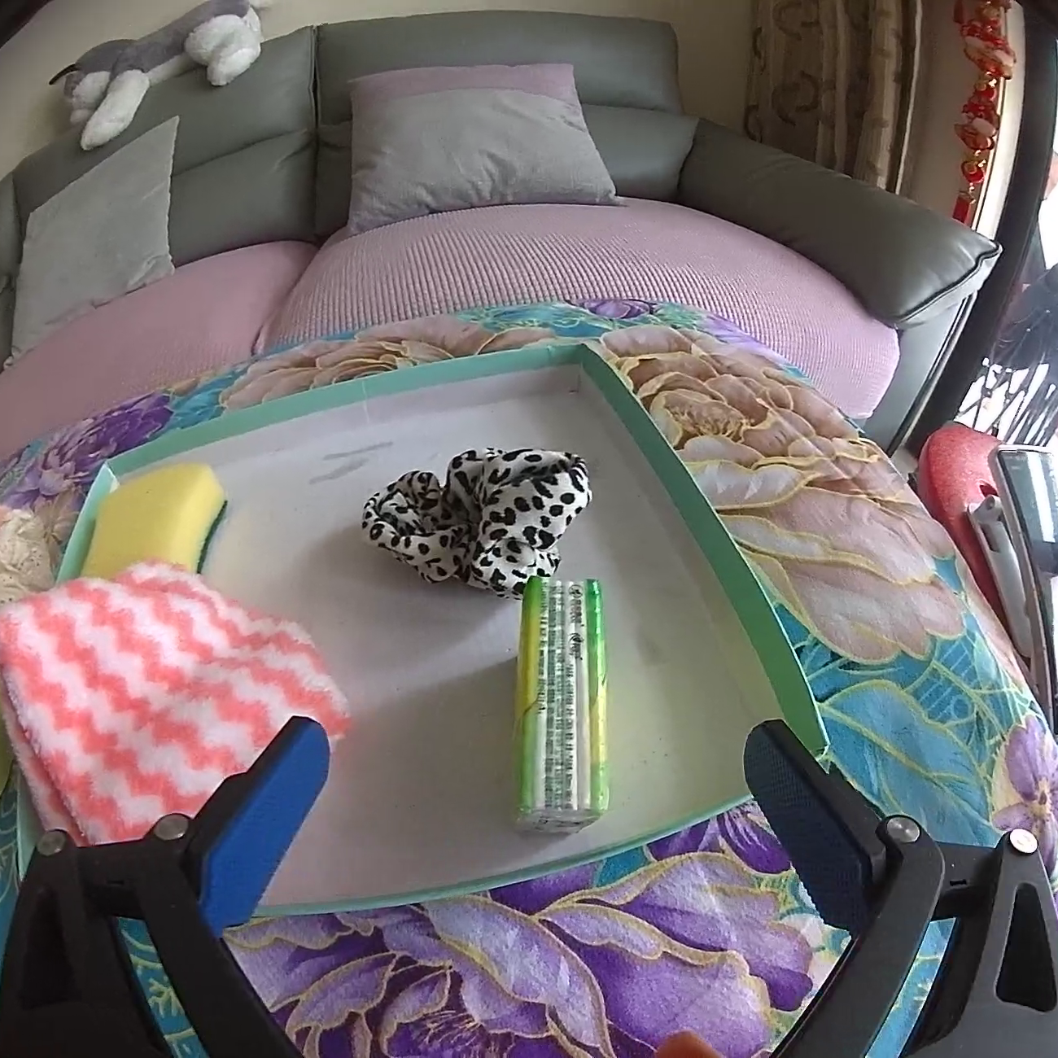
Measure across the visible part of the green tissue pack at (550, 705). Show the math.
Real size: about 2.2 cm
Edge pixels: (514, 706), (606, 704)
Size in pixels = sqrt((606 - 514)^2 + (706 - 704)^2) = 92 px
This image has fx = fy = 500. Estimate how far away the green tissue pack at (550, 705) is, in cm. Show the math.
Depth = focal length * real size / size in pixels = 500 * 2.2 / 92 = 12.0 cm
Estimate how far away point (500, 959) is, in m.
0.118
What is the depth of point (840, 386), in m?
0.529
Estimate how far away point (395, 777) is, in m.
0.151
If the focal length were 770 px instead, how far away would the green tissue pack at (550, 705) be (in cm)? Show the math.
Depth = focal length * real size / size in pixels = 770 * 2.2 / 92 = 18.4 cm
